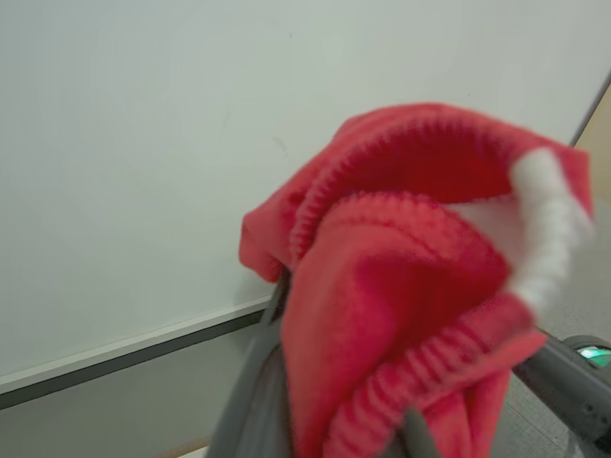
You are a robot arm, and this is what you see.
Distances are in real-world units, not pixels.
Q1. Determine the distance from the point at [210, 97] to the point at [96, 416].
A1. 55.3 centimetres or so.

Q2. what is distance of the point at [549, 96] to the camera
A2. The depth is 118.8 centimetres.

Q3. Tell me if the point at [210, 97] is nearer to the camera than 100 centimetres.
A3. yes

